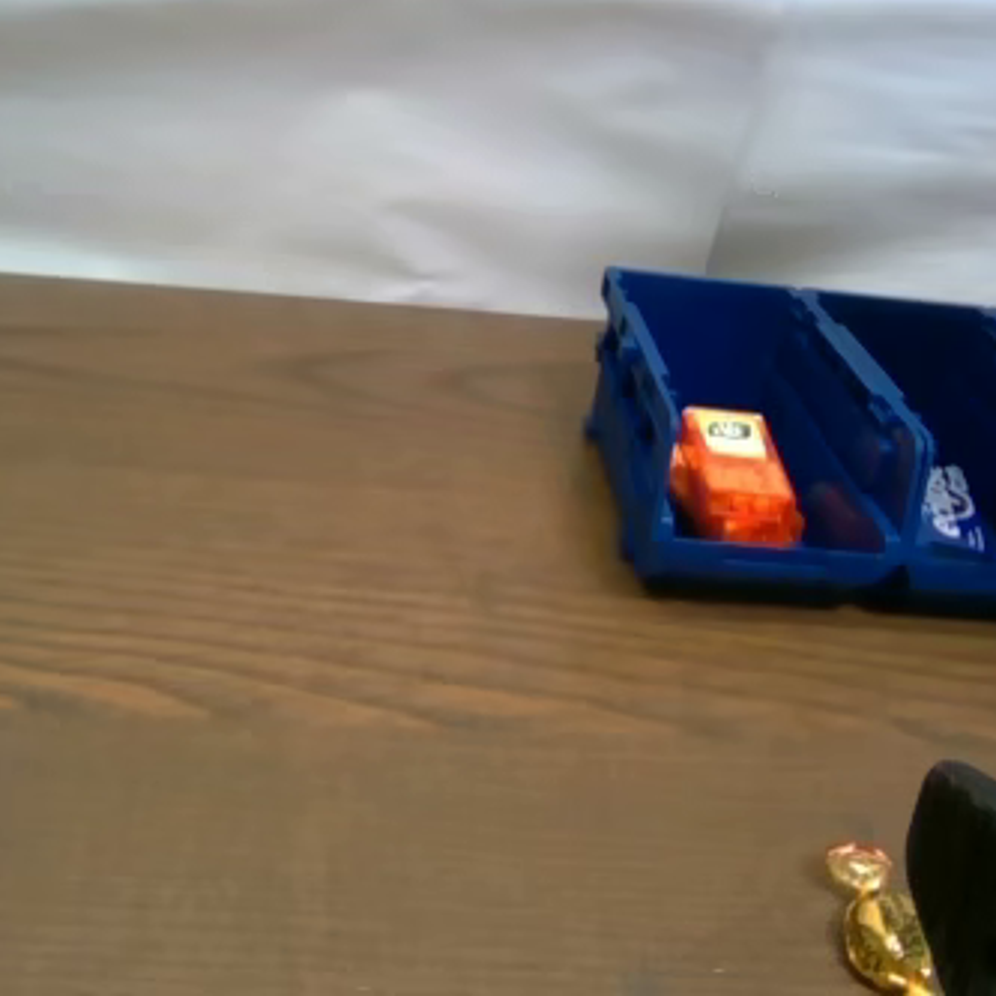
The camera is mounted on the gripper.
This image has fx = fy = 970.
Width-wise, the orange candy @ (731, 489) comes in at 46 millimetres.
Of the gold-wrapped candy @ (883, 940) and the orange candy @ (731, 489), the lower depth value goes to the gold-wrapped candy.
